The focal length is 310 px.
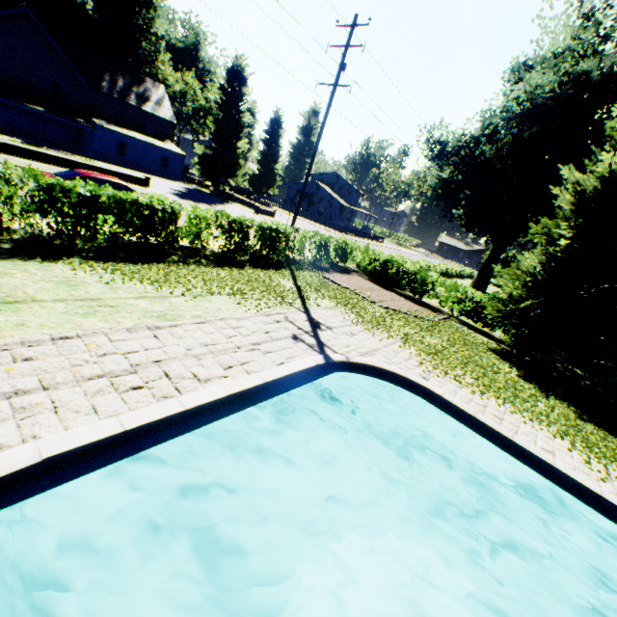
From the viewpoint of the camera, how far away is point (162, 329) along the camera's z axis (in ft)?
21.5

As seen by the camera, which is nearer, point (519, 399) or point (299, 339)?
point (299, 339)

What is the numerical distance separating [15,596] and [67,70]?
46.5 meters

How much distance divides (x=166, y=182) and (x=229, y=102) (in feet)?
41.5

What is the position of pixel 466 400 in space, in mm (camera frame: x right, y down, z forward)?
(4147, 2422, 8117)

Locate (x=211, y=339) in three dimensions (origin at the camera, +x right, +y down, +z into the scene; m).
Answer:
(-2.13, 0.69, 6.79)

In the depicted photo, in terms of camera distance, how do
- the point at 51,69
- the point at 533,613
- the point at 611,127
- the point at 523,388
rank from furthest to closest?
the point at 51,69 → the point at 611,127 → the point at 523,388 → the point at 533,613

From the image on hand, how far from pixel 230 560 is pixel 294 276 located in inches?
409

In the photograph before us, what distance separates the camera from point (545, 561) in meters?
6.77

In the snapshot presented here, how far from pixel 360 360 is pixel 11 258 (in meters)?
8.77

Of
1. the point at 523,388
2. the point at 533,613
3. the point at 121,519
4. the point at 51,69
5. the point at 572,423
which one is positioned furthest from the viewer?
the point at 51,69

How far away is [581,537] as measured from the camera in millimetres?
6359

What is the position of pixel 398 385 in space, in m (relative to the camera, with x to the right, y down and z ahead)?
(2.44, 2.08, 8.37)

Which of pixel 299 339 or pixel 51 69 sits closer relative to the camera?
pixel 299 339

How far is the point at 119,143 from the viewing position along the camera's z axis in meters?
35.1

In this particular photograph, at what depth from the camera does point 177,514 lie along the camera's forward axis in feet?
19.2

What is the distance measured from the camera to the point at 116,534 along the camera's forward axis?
4.83 metres

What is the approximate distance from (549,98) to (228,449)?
98.2ft

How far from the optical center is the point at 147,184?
981 inches

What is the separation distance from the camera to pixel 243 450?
261 inches

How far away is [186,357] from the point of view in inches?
233

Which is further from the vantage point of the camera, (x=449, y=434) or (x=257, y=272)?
(x=257, y=272)

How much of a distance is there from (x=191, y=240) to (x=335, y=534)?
34.1 feet
